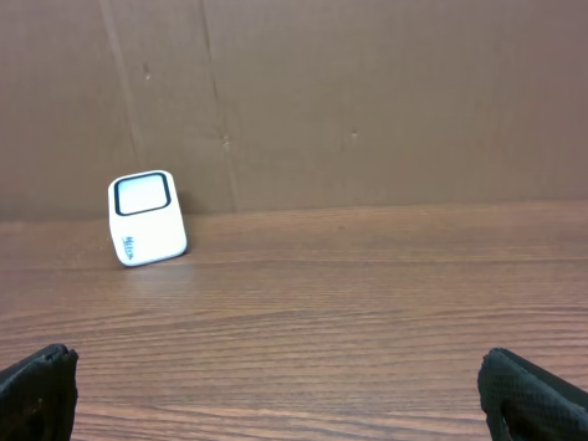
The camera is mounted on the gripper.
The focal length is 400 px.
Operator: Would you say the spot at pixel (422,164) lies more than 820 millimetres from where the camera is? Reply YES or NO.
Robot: NO
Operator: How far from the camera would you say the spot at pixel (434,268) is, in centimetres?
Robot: 45.4 centimetres
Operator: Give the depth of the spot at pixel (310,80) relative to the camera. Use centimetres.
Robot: 55.7 centimetres
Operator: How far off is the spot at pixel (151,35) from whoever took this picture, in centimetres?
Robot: 55.5 centimetres
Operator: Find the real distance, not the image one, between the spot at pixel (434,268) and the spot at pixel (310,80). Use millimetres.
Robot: 301 millimetres
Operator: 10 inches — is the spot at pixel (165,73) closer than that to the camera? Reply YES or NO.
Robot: NO
